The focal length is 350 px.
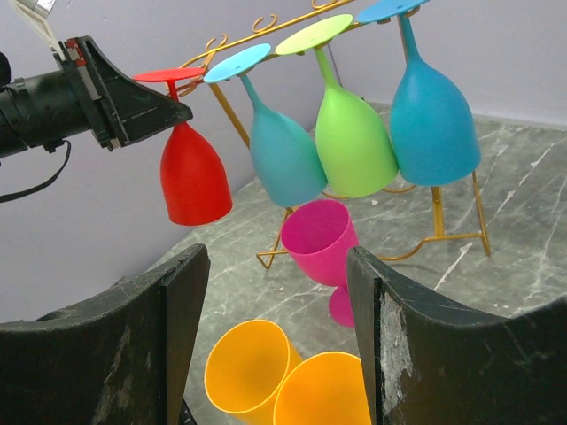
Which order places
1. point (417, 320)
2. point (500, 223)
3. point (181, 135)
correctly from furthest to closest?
point (500, 223) > point (181, 135) > point (417, 320)

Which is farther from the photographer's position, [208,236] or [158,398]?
[208,236]

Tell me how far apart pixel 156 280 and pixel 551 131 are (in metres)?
0.68

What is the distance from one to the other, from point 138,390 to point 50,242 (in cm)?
70.0

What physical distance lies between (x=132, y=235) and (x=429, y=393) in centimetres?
76.0

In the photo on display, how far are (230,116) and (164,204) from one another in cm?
37.5

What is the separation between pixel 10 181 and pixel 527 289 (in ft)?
2.59

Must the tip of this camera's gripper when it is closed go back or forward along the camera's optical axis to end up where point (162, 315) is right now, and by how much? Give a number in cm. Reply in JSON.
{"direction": "back", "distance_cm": 5.2}

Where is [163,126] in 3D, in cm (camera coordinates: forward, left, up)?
(36.1, 13.2, 8.7)

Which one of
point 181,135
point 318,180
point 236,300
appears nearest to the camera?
point 181,135

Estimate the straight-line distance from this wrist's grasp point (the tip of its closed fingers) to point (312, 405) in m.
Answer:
0.22

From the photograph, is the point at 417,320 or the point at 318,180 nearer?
the point at 417,320

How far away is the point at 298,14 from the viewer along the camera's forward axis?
0.80 m

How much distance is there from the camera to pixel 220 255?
2.243ft

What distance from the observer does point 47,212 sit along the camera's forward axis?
62.8cm

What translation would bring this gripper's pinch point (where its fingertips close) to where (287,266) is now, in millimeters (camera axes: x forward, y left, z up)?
(444, 1, -78)

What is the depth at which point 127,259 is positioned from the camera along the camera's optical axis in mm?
744

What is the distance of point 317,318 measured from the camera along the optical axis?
19.61 inches

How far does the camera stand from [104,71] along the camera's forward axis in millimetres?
309

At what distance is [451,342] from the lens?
0.176 ft

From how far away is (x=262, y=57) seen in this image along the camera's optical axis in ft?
1.06

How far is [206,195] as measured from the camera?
40.6 centimetres

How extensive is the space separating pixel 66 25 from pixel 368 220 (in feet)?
1.94

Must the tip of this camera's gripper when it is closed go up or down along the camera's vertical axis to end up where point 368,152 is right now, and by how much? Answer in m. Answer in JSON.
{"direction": "up", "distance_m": 0.075}

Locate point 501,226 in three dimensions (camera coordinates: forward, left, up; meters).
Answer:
(0.485, -0.297, -0.023)

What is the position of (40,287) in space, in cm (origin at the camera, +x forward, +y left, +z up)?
(66.1, 47.9, -14.8)

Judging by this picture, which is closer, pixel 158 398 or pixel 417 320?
pixel 417 320
